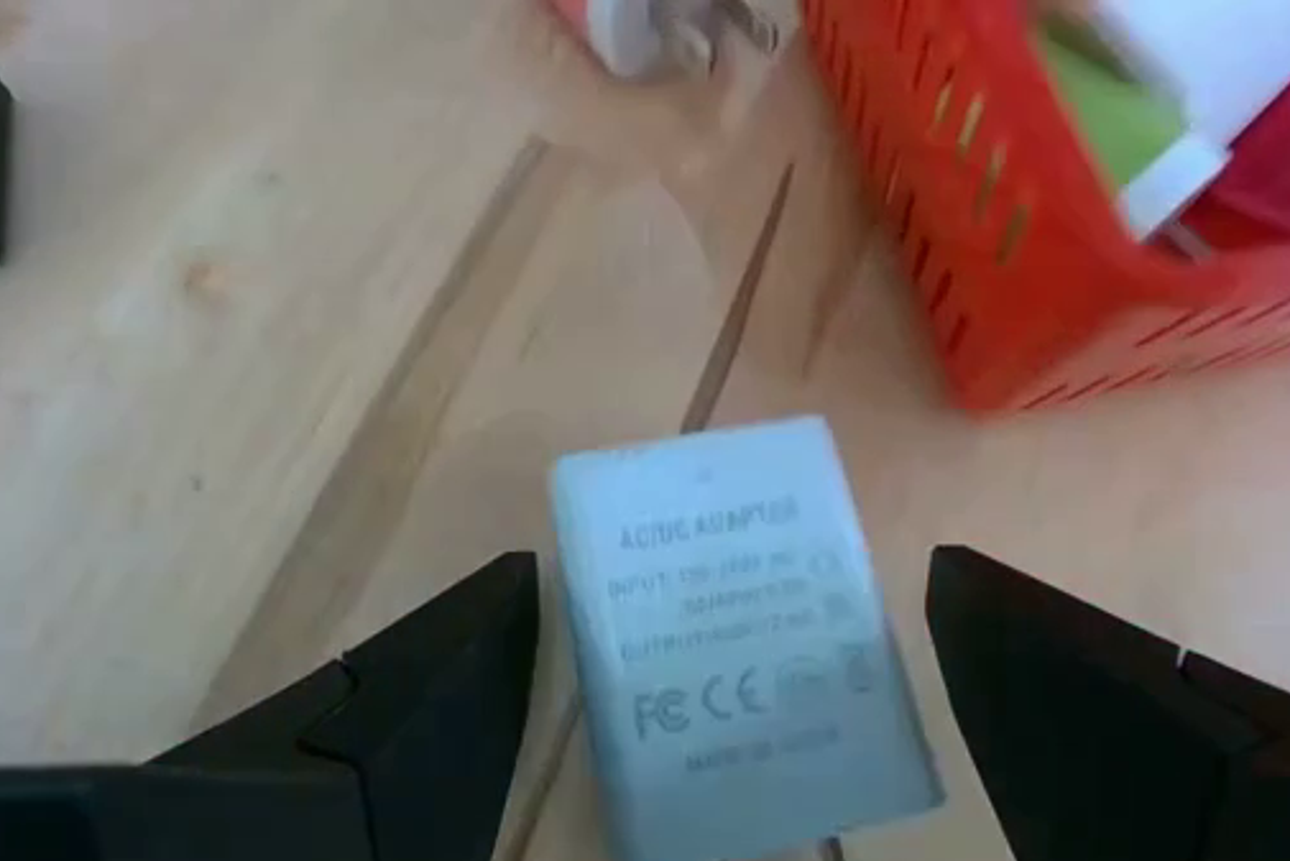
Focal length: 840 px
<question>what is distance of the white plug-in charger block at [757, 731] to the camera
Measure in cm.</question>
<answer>8.8cm</answer>
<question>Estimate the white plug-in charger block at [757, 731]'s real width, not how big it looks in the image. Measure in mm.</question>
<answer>35mm</answer>
